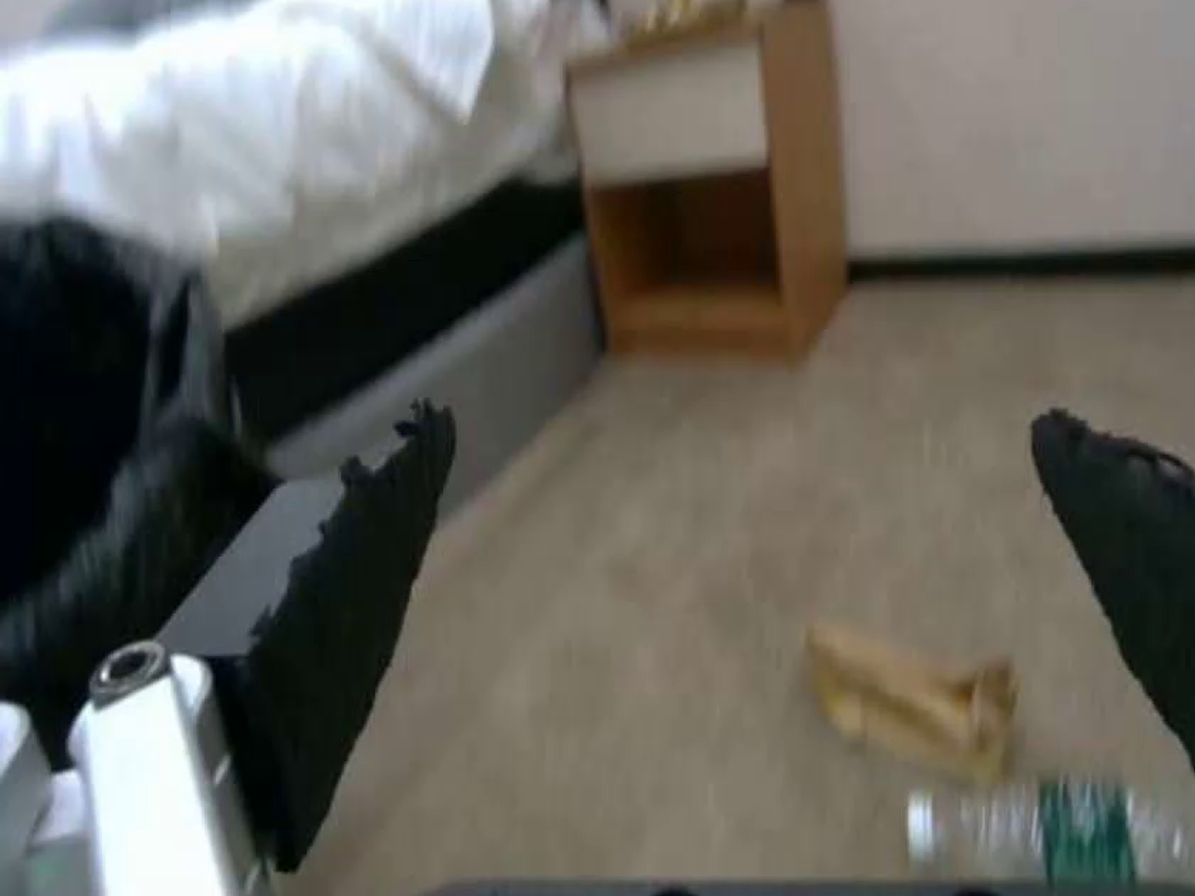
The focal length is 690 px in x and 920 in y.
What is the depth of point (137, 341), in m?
0.344
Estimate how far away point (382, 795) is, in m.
0.689
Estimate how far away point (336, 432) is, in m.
0.928
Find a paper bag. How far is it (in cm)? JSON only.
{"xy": [917, 702], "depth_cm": 58.5}
